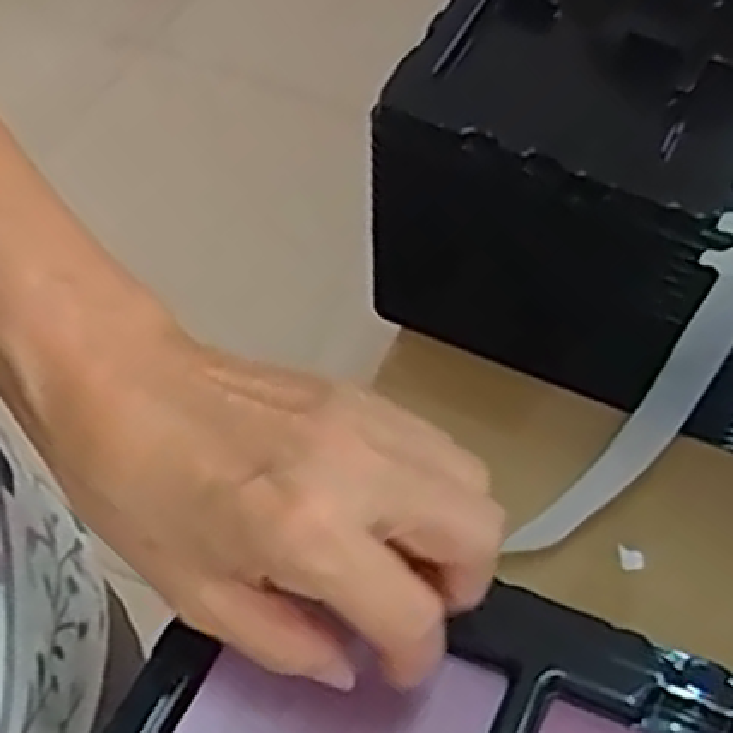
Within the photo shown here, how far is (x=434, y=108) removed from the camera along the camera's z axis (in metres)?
0.482

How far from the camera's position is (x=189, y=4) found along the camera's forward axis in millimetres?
2283

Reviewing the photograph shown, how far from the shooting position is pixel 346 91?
2178 millimetres

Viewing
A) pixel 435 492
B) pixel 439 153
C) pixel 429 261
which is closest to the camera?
pixel 435 492

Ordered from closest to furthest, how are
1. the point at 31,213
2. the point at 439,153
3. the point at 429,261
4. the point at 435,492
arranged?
the point at 435,492, the point at 31,213, the point at 439,153, the point at 429,261

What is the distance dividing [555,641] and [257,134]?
6.522 feet

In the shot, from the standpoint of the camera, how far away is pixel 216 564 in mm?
328

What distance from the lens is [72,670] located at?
0.468 m

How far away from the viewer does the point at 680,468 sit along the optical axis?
0.520m

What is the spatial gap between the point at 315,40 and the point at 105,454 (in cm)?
197.9

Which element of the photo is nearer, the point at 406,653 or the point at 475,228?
the point at 406,653

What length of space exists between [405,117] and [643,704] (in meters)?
0.254

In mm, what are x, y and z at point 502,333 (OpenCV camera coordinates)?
(65, -16, 545)

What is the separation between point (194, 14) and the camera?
228.4cm

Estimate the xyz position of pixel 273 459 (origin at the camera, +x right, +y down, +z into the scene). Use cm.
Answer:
(-2.5, 2.5, 32.1)

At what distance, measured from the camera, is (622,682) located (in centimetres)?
37.1

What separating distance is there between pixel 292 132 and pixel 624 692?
6.450 feet

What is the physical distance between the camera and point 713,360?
1.506 feet

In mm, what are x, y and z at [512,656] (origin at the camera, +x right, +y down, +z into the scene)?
(49, 96, 381)

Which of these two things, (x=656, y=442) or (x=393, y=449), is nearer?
(x=393, y=449)

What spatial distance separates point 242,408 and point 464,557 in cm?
7.7

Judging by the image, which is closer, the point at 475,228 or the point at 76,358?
the point at 76,358

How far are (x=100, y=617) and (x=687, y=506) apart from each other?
0.854ft
